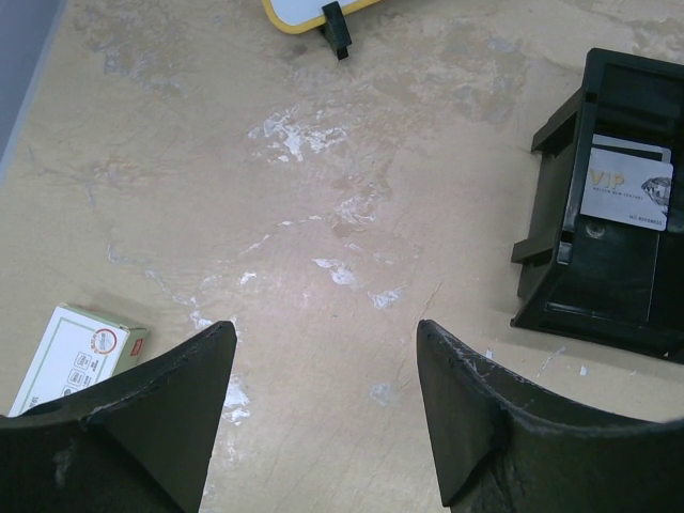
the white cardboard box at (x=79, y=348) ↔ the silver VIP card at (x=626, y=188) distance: 415 mm
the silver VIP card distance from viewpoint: 315 mm
